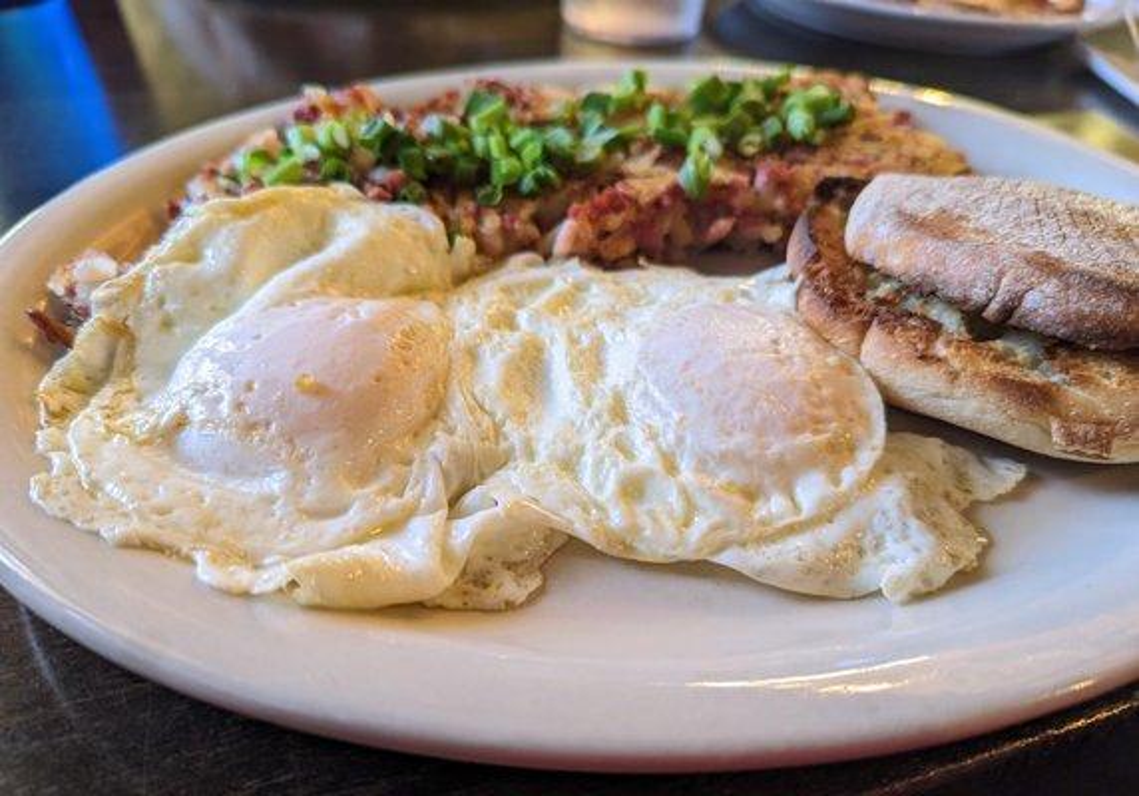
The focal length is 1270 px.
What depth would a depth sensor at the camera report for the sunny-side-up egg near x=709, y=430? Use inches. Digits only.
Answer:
8.8
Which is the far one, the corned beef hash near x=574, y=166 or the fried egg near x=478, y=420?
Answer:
corned beef hash
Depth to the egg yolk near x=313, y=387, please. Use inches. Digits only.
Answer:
8.6
